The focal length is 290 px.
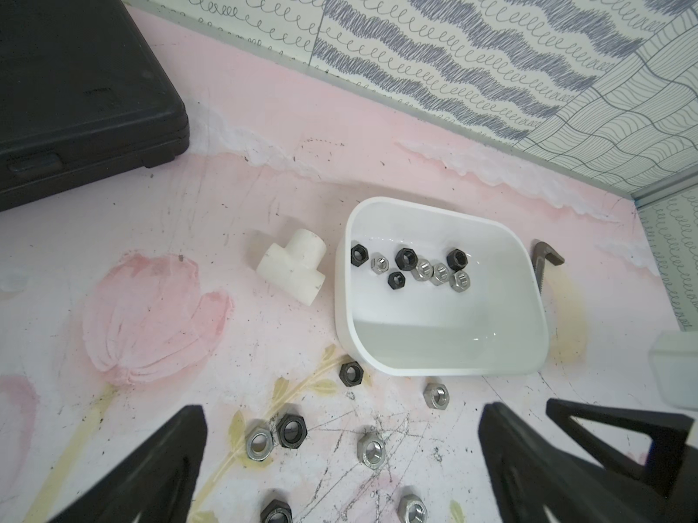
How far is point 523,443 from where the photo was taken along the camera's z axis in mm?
78

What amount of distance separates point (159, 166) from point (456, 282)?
35.8 centimetres

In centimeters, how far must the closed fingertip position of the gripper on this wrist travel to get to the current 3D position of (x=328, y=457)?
20.7

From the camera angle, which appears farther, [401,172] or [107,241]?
[401,172]

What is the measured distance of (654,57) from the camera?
42.1 centimetres

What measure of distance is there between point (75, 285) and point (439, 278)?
36.1 cm

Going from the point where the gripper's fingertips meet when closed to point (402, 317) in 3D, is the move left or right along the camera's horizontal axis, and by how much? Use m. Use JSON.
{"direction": "right", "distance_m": 0.064}

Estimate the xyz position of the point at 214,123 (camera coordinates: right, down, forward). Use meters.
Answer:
(-0.156, -0.149, 0.334)

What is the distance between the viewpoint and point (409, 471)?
29.0 cm

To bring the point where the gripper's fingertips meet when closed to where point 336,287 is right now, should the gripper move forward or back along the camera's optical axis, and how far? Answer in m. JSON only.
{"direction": "forward", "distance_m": 0.200}

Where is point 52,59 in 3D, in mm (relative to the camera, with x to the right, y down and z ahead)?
(-245, -157, 234)

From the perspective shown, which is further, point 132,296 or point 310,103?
point 310,103

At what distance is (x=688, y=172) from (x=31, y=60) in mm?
1039

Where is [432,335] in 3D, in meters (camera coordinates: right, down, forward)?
(0.100, 0.083, 0.355)

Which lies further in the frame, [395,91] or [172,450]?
[395,91]

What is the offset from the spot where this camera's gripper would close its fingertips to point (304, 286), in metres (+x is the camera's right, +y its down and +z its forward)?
(-0.040, -0.028, 0.173)

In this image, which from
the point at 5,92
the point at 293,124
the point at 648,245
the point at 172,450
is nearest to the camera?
the point at 172,450

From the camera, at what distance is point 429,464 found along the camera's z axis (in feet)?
0.984

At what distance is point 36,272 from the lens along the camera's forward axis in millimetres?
230

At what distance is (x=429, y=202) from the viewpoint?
0.436 m

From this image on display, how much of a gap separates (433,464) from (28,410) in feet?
1.112

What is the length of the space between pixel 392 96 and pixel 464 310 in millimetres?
334

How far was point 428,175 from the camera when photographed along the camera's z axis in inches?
18.00

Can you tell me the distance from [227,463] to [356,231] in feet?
0.778

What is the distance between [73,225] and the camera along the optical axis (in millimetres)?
251

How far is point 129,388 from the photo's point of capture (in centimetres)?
23.0

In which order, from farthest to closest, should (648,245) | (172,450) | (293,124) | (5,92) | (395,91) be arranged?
1. (648,245)
2. (395,91)
3. (293,124)
4. (5,92)
5. (172,450)
